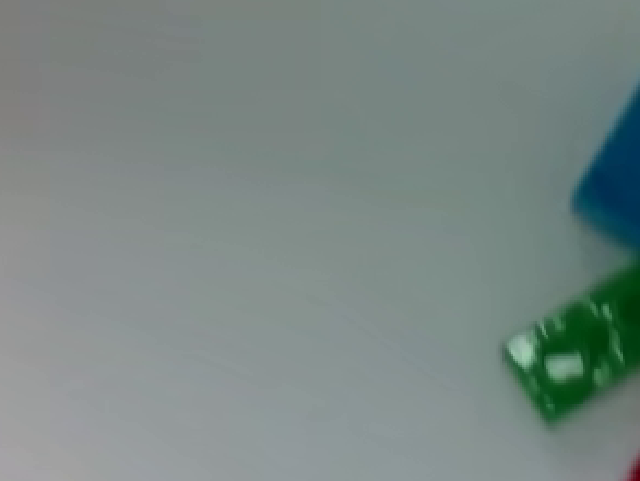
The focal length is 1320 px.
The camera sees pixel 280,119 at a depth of 246 millimetres.
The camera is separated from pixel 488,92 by 242 millimetres.
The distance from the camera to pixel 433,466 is 231 millimetres.
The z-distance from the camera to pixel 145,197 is 247 millimetres.
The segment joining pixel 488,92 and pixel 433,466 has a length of 69 millimetres.
